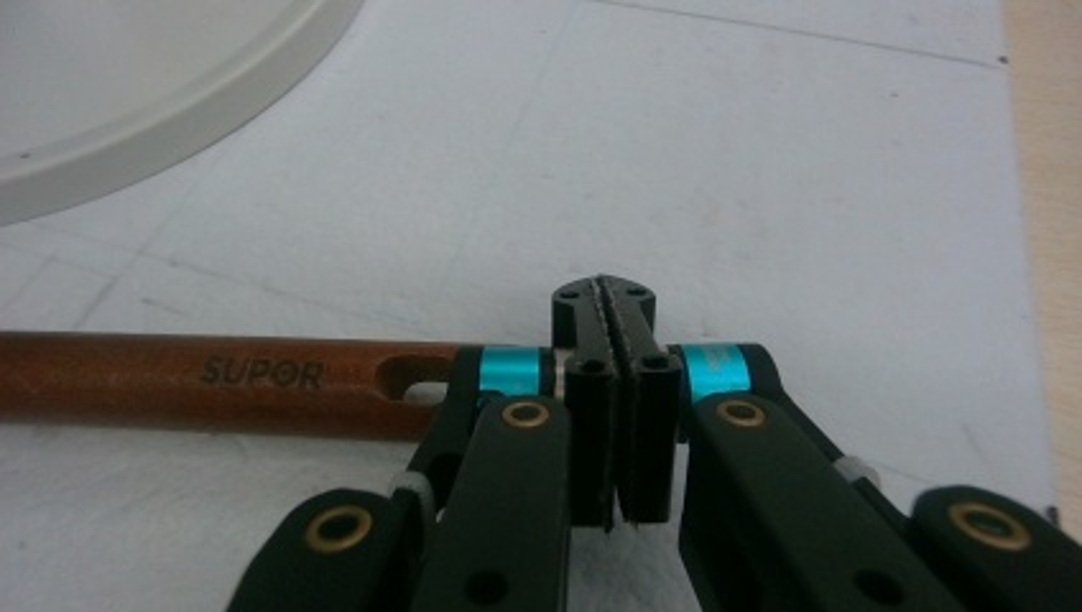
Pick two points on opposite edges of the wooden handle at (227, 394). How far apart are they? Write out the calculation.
Actual size: about 1.7 cm
Edges: (226, 430), (229, 338)
Size in pixels = sqrt((229 - 226)^2 + (430 - 338)^2) = 92 px
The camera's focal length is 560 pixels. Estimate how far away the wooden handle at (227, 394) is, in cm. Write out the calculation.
Depth = focal length * actual size / size in pixels = 560 * 1.7 / 92 = 10.3 cm
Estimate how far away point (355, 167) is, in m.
0.144
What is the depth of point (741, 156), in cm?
14.0
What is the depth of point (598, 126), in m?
0.148
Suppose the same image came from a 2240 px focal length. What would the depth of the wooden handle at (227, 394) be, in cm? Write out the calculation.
Depth = focal length * actual size / size in pixels = 2240 * 1.7 / 92 = 41.4 cm
